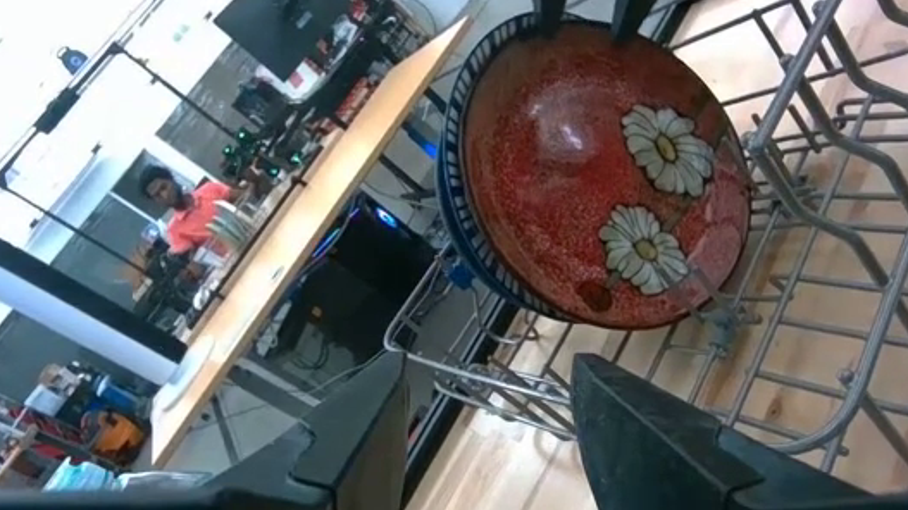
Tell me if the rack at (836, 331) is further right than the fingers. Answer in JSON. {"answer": true}
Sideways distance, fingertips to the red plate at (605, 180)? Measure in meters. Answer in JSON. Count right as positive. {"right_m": 0.099}
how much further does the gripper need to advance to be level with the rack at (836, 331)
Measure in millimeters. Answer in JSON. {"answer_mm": 183}
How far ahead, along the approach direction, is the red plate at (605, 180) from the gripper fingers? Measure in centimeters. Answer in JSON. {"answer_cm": 27.6}
